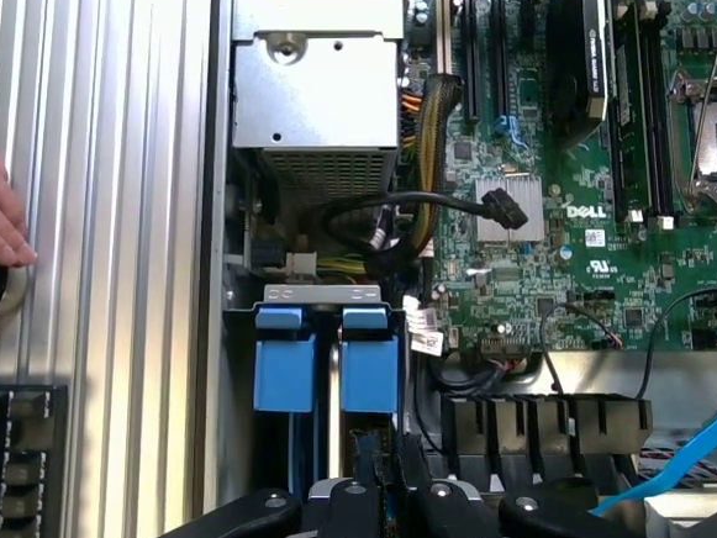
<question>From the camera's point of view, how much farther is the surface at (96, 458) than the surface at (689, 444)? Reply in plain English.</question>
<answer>My estimate is 129 millimetres.</answer>
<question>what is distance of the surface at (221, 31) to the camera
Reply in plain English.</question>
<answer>About 183 millimetres.</answer>
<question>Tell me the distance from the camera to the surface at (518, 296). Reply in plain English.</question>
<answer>326 millimetres, roughly.</answer>
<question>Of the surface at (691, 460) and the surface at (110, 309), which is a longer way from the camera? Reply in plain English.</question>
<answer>The surface at (110, 309) lies farther out.</answer>
